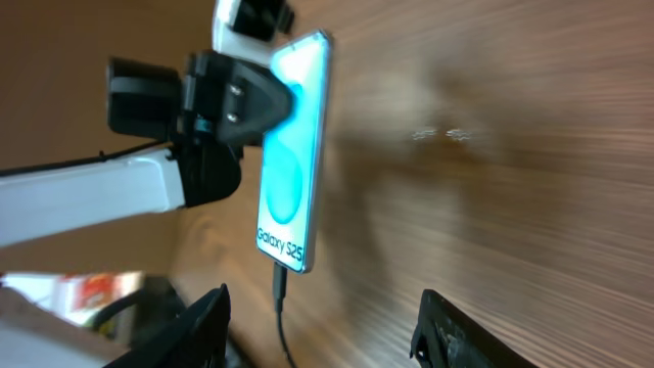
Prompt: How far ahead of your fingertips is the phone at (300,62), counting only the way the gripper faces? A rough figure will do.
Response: Around 14 cm

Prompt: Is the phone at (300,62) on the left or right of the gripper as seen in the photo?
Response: Left

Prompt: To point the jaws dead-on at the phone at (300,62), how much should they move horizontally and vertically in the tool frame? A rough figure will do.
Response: 1 cm left / 5 cm up

